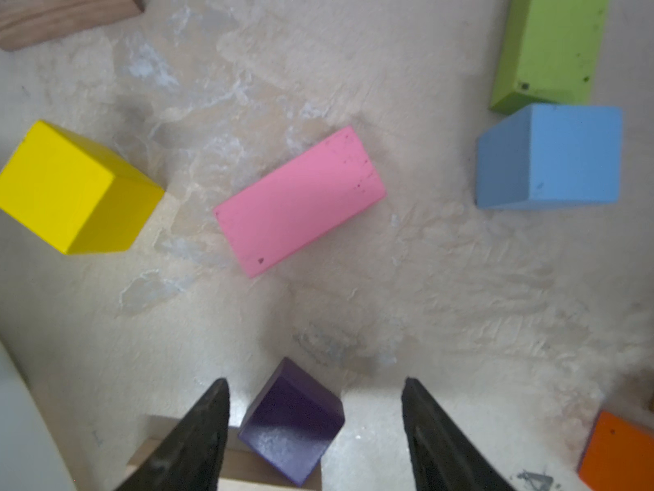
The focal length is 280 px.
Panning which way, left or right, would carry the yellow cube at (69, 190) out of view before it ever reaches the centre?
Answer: right
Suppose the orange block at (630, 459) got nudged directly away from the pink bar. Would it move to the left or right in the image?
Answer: right
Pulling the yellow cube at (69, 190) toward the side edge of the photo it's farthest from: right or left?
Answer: right
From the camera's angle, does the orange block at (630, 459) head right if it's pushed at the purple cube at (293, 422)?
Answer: no
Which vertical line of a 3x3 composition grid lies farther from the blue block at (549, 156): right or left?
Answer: left
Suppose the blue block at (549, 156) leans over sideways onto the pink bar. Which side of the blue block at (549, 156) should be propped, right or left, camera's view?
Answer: left
